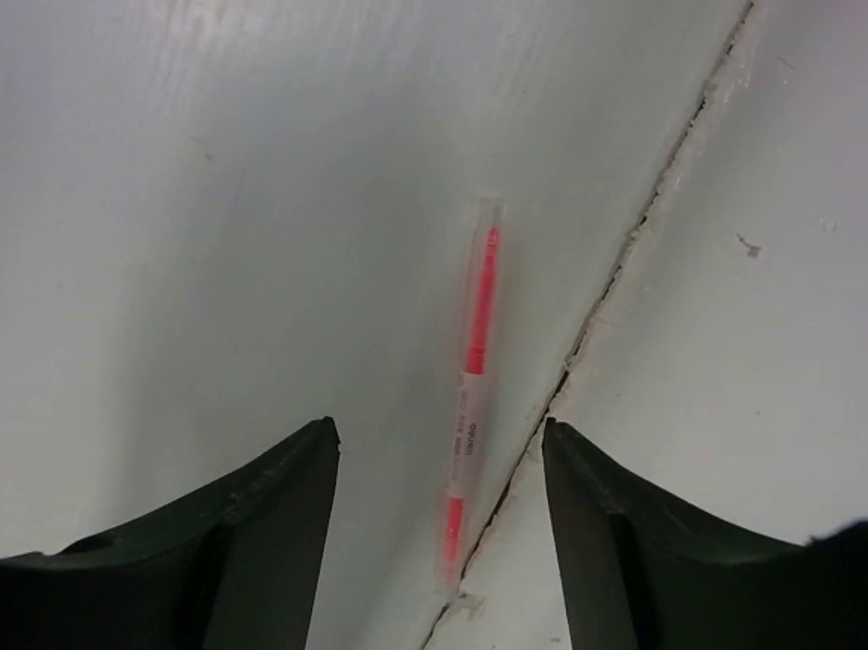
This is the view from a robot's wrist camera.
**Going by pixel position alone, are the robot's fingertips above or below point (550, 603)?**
In the 2D image, the robot's fingertips are above point (550, 603).

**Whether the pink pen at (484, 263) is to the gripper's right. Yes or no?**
Yes.

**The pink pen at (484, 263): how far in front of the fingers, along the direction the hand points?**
The pink pen at (484, 263): 0.055 m.

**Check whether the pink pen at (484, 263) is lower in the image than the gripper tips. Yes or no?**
No.

